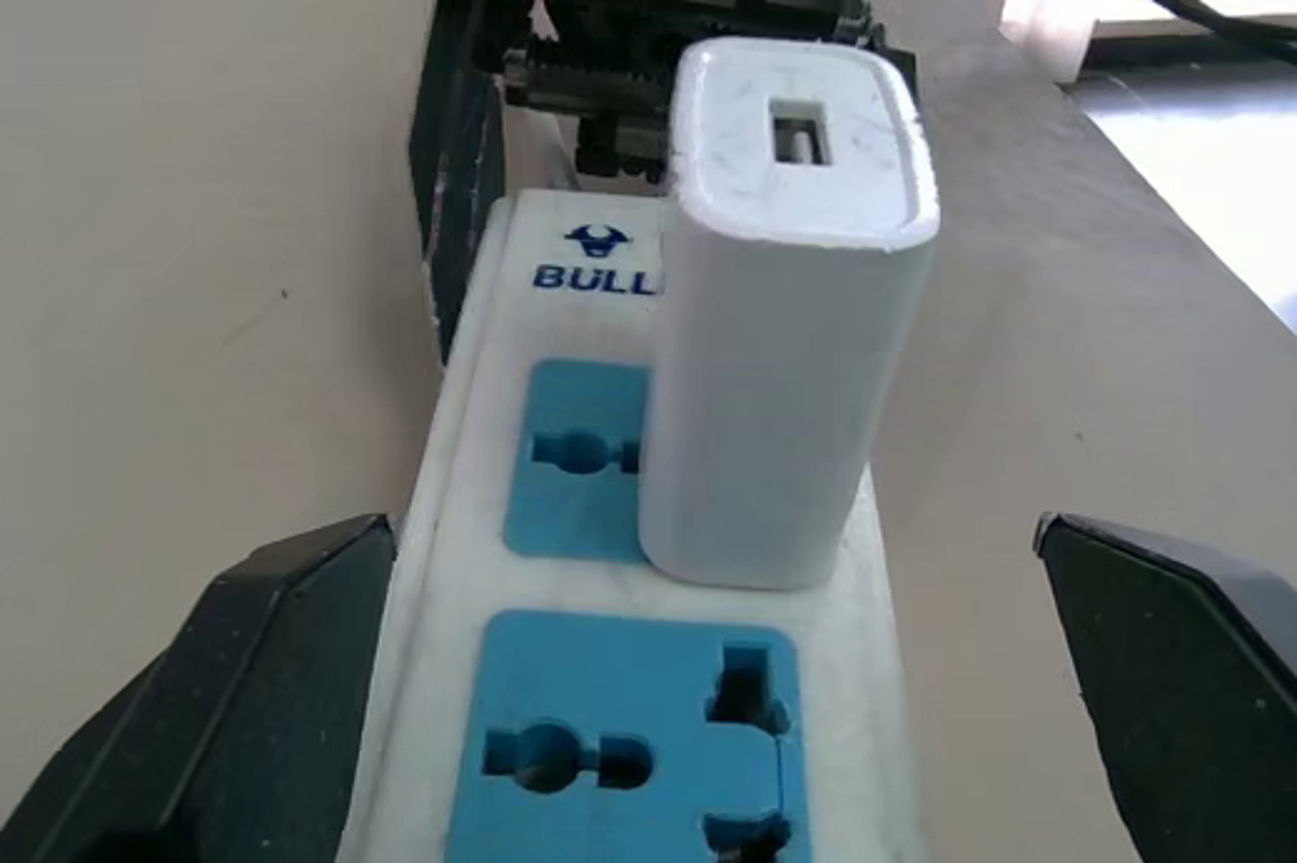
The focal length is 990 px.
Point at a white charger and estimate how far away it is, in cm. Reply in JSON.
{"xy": [784, 323], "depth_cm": 9.4}
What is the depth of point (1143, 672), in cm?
8.3
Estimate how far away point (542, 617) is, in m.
0.111
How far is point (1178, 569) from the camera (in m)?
0.079
